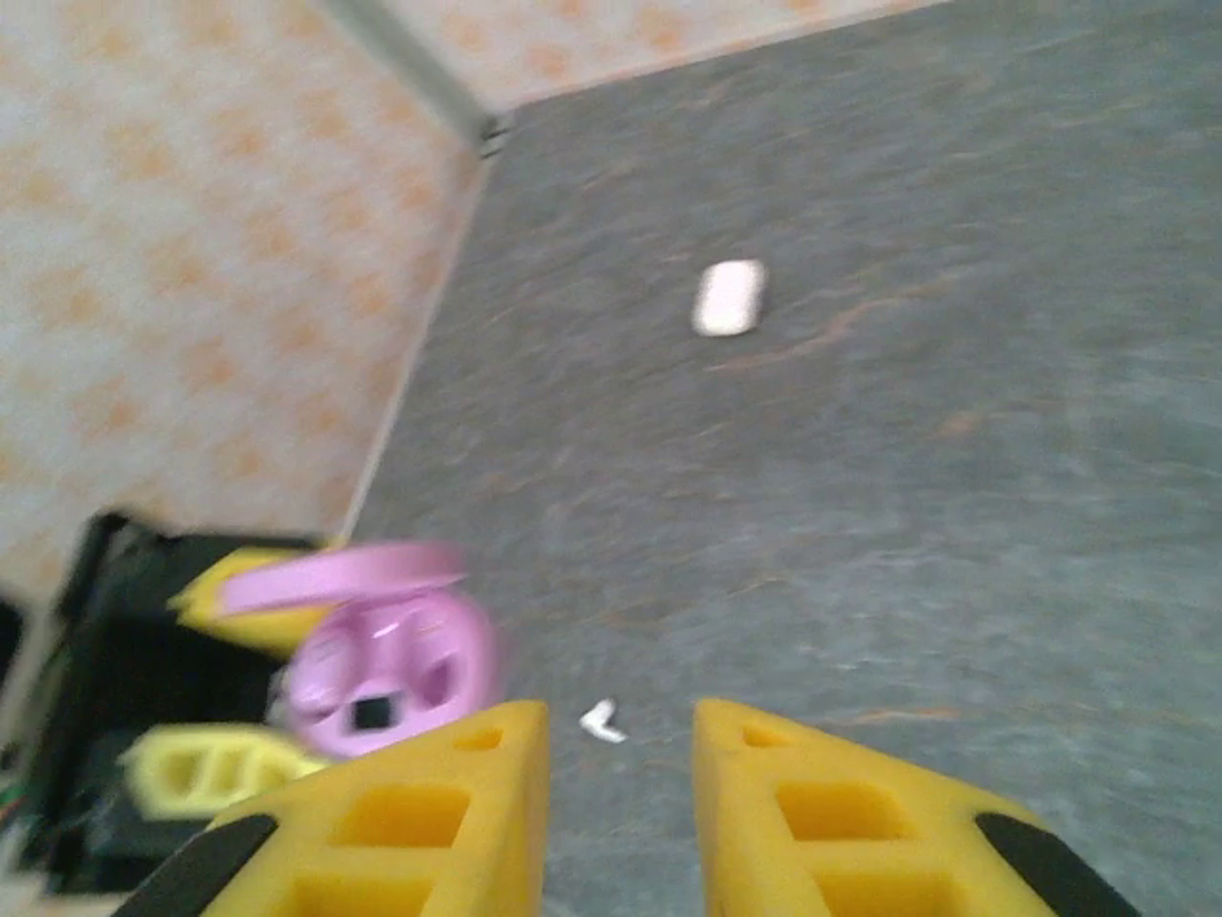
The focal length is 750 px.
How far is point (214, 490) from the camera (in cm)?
72.5
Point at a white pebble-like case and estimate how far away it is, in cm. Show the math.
Pixel: (730, 297)
Edge pixels: (730, 262), (730, 335)
Apparent size = 335 - 262 = 73 px
Physical size ≈ 5.8 cm
Distance from the camera = focal length * physical size / apparent size = 750 * 5.8 / 73 = 59.6 cm
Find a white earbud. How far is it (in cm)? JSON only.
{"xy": [602, 721], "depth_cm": 50.8}
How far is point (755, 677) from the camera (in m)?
0.46
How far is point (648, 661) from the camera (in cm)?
50.9
